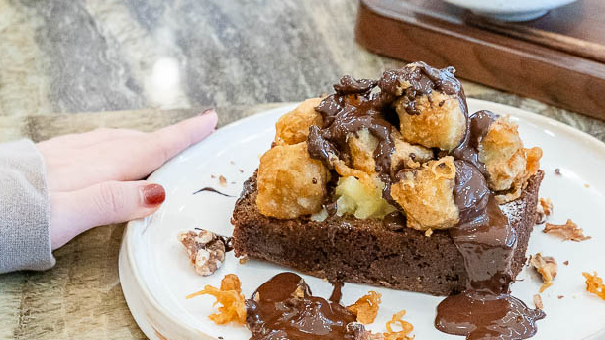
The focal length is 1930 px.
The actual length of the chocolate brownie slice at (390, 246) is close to 14.6cm.
